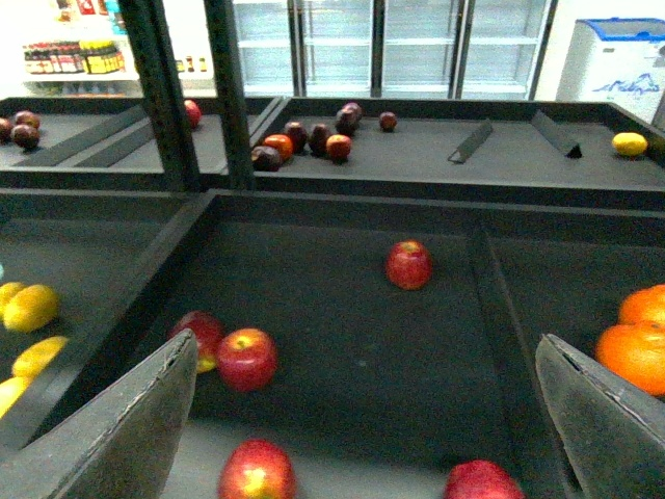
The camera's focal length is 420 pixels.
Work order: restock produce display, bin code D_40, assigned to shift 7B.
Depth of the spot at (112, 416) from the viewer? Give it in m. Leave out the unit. 0.07
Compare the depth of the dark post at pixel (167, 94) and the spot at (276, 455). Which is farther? dark post at pixel (167, 94)
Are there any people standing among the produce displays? No, there are no people in view.
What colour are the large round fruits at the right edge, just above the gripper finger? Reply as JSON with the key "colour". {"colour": "orange"}
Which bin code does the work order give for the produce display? D_40
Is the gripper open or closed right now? The gripper is open, with its two fingers spread wide apart.
